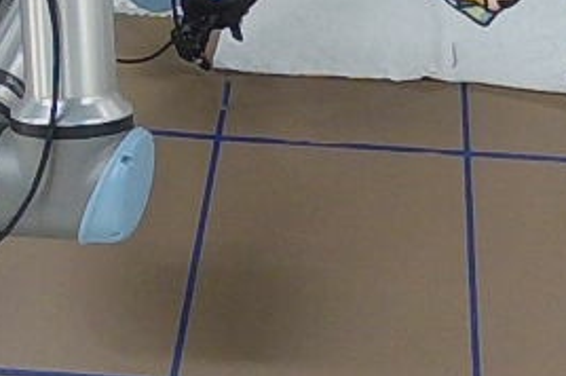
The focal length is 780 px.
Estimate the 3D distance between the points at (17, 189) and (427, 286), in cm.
59.0
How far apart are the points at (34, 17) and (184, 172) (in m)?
0.533
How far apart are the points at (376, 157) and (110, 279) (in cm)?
44.3
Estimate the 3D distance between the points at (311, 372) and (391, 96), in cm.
49.3
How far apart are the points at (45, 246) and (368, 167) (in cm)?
49.8
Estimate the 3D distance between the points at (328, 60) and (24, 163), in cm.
70.5
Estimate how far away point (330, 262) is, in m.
1.123
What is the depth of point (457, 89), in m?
1.309
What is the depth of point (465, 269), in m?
1.117
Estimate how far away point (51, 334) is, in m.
1.060
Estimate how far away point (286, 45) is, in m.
1.369
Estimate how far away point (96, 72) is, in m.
0.733
